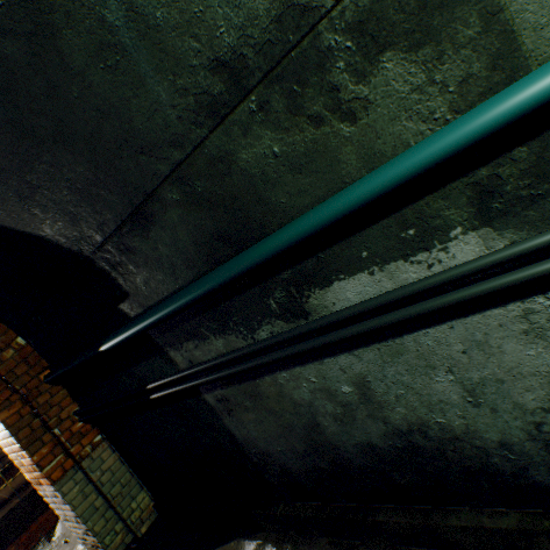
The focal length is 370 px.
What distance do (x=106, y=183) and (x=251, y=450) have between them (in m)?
2.26

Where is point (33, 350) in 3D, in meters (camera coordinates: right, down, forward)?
(-2.63, 0.82, 3.76)

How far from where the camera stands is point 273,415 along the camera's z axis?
2613 millimetres

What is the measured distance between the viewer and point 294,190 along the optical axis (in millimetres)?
1798

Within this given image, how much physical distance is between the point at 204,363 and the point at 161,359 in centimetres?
57

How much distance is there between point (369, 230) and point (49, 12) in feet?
5.30

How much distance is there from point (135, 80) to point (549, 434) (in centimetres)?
250

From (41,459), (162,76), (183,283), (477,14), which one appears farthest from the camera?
(41,459)

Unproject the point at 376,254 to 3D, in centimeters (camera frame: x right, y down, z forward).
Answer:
(46, -9, 179)

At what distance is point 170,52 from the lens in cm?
159

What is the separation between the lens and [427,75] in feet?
4.63

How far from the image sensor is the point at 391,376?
2.05 m

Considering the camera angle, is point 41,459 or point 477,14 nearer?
point 477,14

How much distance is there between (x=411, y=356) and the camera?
1951 mm

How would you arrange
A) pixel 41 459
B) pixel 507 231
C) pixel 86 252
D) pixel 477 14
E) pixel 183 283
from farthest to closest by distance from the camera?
pixel 41 459 > pixel 86 252 > pixel 183 283 > pixel 507 231 > pixel 477 14

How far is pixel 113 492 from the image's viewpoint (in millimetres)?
3828

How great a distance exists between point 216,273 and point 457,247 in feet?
3.87

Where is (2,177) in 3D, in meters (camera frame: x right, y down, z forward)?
(-1.68, -0.60, 2.19)

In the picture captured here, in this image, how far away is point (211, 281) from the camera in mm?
2112

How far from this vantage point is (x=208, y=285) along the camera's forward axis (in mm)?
2121

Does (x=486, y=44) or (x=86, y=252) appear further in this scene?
(x=86, y=252)

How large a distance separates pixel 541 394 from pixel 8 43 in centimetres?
282

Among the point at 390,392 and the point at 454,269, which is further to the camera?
the point at 390,392
